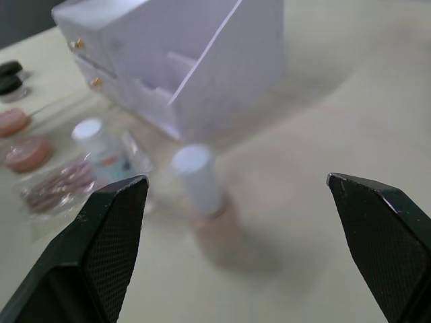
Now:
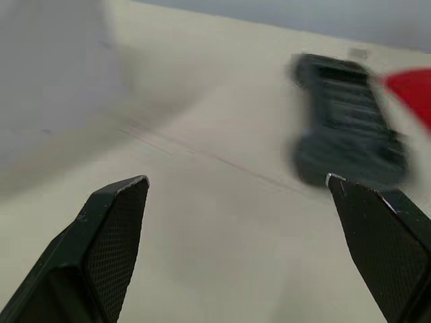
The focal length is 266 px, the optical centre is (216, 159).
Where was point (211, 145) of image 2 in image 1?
[373, 112]
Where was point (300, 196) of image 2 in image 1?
out of view
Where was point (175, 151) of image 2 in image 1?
[344, 116]
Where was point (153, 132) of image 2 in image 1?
[320, 103]
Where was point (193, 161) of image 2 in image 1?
[363, 123]
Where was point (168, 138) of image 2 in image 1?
[335, 108]
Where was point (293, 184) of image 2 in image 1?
out of view
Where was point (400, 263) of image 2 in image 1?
on the gripper
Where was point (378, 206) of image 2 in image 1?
on the gripper
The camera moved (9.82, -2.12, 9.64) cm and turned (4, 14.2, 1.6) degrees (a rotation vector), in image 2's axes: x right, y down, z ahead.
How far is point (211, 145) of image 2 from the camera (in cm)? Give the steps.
Same point in image 1: (373, 112)
Lens distortion: small
Corrected for the turn = (373, 112) rotated by (-4, -14.2, -1.6) degrees = (292, 132)
Shift in x = 292 - 211 = 81 px
Pixels from centre = 292 - 216 = 76 px
Depth = (focal length * move right - pixels from centre * move ahead) / shift = (266 * 9.82 - 76 * 9.64) / 81 = (2612.12 - 732.64) / 81 = 1879.48 / 81 = 23.2 cm
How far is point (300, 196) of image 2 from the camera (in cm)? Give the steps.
Same point in image 1: out of view, so can't triangulate
Estimated depth: about 18.0 cm
